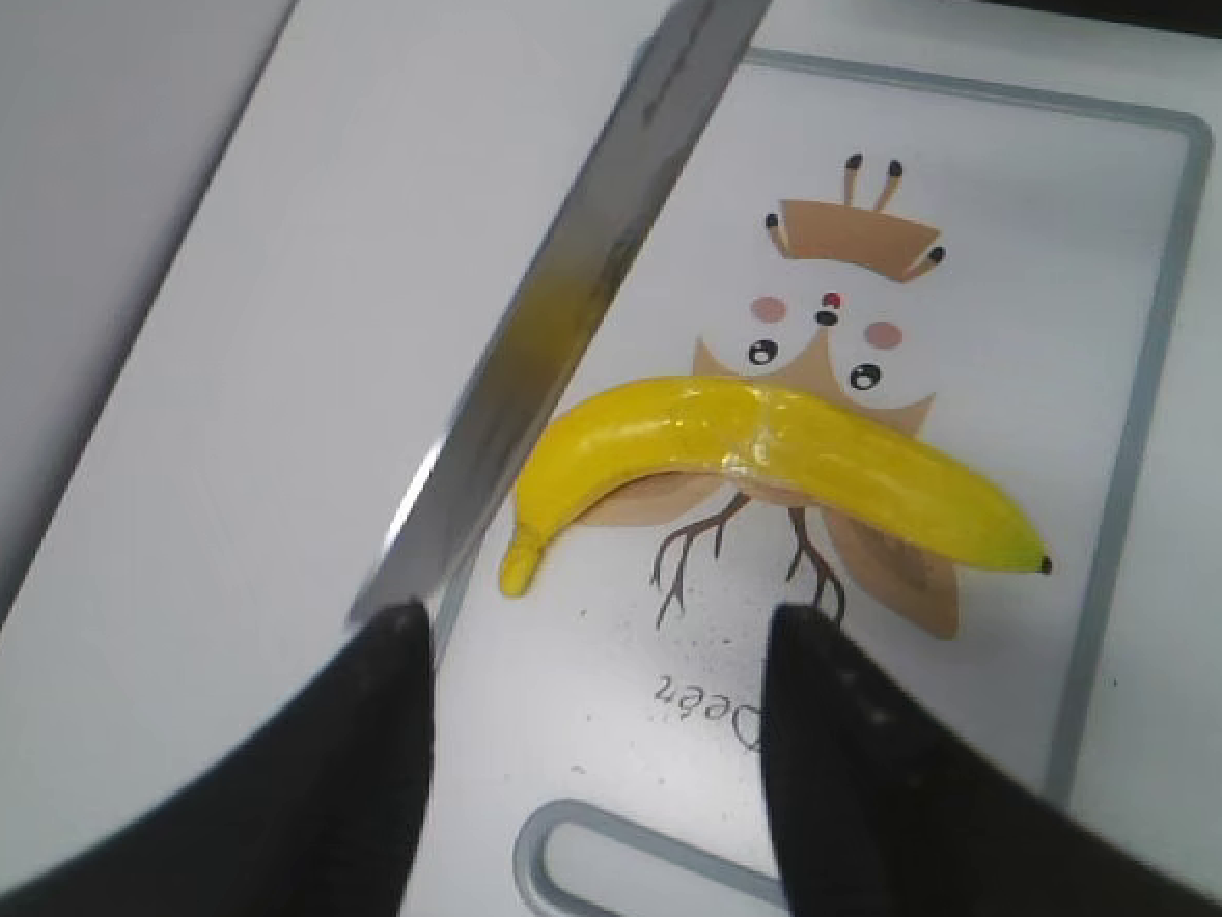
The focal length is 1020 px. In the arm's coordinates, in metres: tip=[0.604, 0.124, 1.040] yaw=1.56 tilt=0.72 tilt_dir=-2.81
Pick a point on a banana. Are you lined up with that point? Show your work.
Banana: pixel (747, 432)
Spot straight below the gripper: (791, 722)
Offset right in the image ~ -0.006 m
Offset up in the image ~ 0.095 m
Image right, in the arm's axes = (cos(yaw), sin(yaw)) = (cos(1.56), sin(1.56)) = (0.011, 1.000)
Image up, in the arm's axes = (-sin(yaw), cos(yaw)) = (-1.000, 0.011)
Move = offset right * image right + offset up * image up = -0.006 * (0.011, 1.000) + 0.095 * (-1.000, 0.011) = (-0.095, -0.005) m
Goal = tip + move = (0.604, 0.124) + (-0.095, -0.005) = (0.509, 0.119) m
Distance to move = sqrt((-0.095)**2 + (-0.005)**2) = 0.095 m
Lined up (within 0.02 m)? 0.095 >= 0.02, so no
